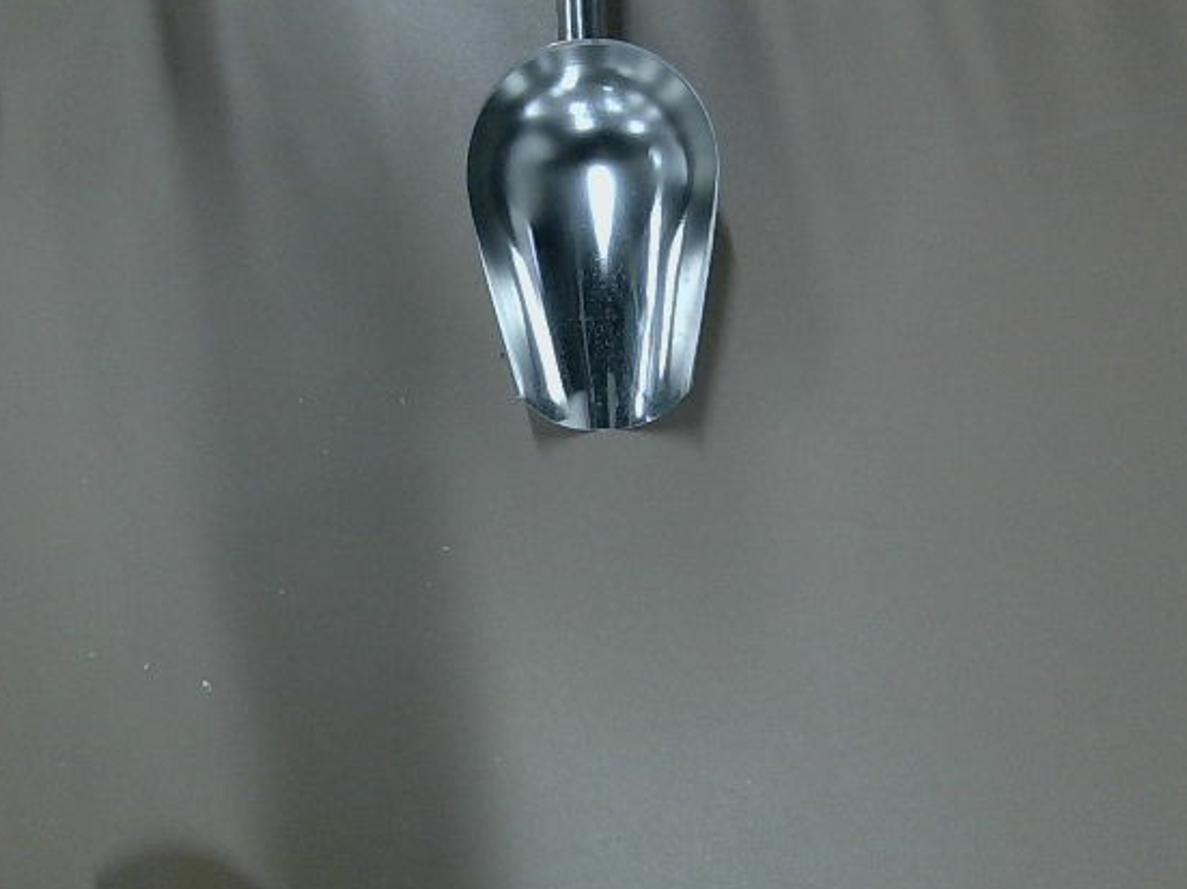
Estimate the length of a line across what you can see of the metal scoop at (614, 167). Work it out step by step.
Actual size: about 9.6 cm
Edges: (466, 167), (718, 167)
Apparent size = 718 - 466 = 252 px
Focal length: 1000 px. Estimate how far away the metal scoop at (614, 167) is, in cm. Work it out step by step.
Depth = focal length * actual size / apparent size = 1000 * 9.6 / 252 = 38.1 cm
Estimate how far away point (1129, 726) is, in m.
0.384
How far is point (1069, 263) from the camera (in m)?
0.400
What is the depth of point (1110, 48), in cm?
40.6
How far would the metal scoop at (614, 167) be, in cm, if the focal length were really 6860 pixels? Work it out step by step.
Depth = focal length * actual size / apparent size = 6860 * 9.6 / 252 = 261.3 cm
